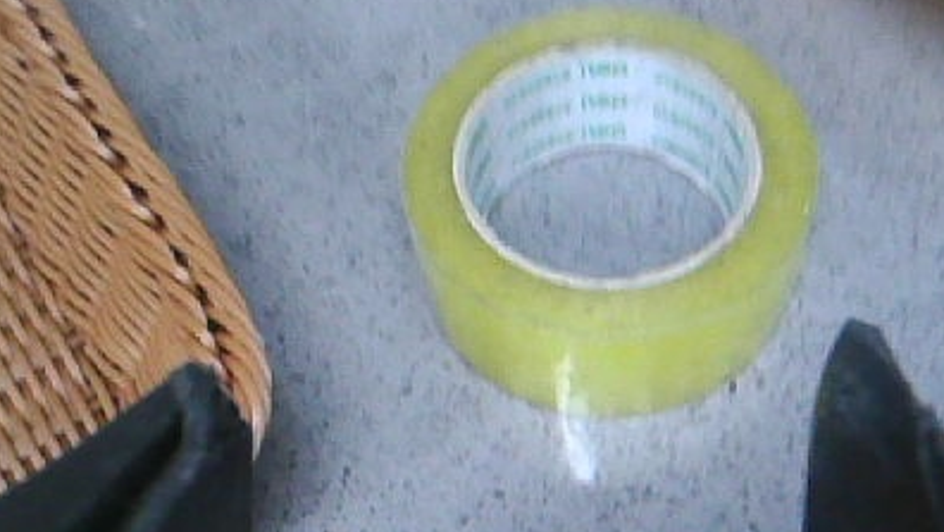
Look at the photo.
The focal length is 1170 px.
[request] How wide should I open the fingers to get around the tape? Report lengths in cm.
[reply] roughly 10.3 centimeters
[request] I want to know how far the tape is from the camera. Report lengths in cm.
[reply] roughly 34.2 centimeters
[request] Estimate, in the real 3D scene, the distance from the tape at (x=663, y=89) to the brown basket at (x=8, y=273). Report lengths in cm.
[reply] roughly 19.6 centimeters
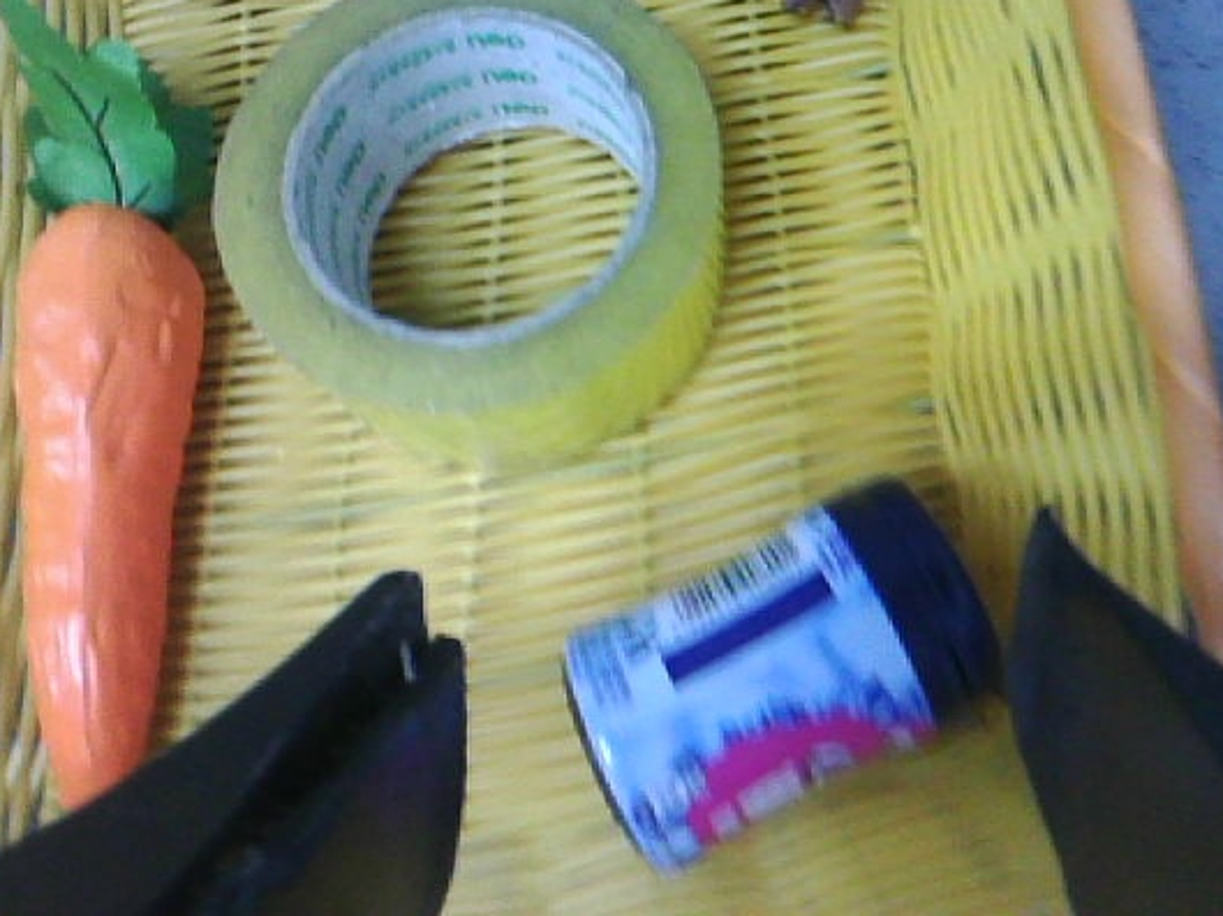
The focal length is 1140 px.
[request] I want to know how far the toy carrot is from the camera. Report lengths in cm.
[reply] roughly 26.1 centimeters
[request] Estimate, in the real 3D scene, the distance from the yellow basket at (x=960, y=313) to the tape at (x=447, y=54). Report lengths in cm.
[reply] roughly 13.8 centimeters
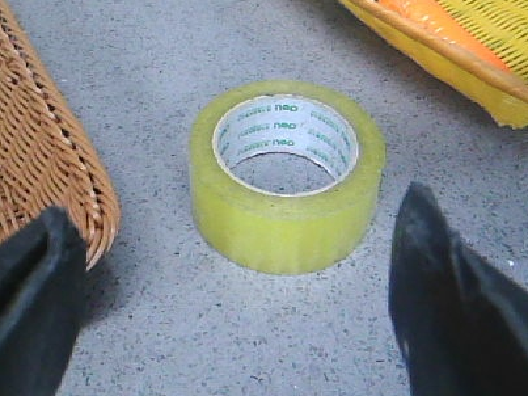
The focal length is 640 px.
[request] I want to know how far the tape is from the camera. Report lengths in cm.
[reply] roughly 32.9 centimeters
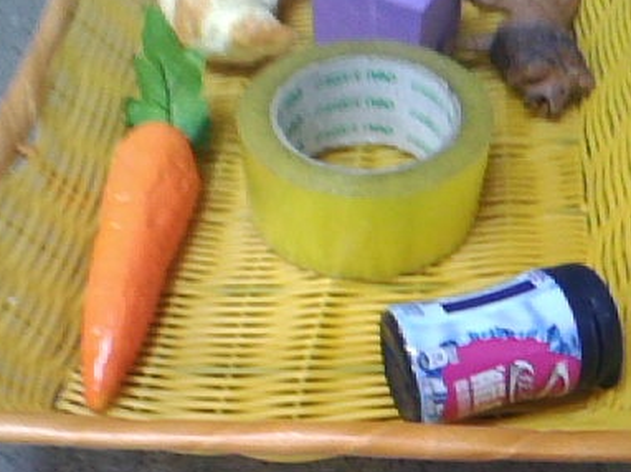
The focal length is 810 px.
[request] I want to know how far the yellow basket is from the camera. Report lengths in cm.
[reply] roughly 33.3 centimeters
